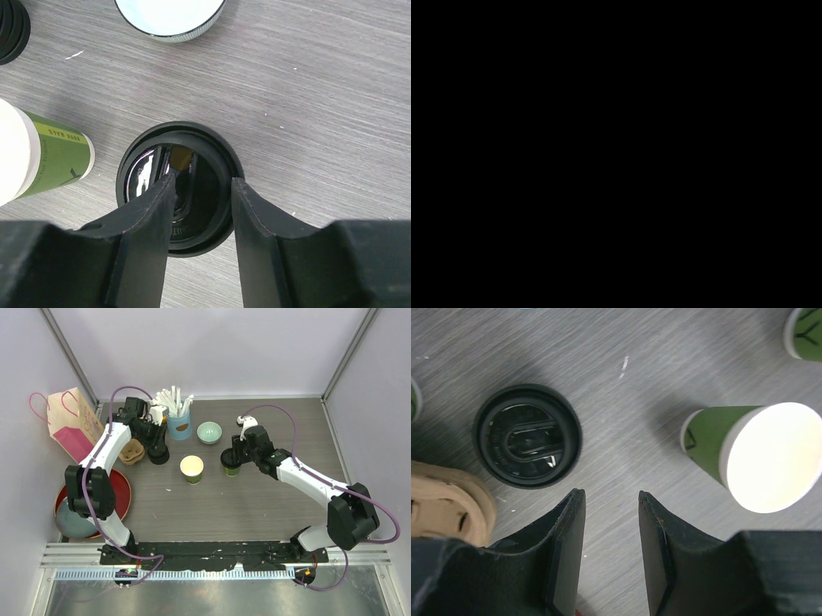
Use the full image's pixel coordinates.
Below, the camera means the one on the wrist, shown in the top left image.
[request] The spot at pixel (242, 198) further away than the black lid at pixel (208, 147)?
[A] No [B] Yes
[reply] [A] No
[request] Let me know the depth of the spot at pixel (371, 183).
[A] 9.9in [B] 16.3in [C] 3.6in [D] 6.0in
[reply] [A] 9.9in
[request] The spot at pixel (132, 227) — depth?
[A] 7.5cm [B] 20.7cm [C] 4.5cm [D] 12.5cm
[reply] [A] 7.5cm
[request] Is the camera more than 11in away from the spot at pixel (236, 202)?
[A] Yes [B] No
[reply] [B] No
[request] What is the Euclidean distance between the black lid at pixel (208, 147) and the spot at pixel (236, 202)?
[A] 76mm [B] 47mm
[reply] [B] 47mm
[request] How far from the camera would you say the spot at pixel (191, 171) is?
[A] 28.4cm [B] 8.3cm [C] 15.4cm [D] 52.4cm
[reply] [C] 15.4cm
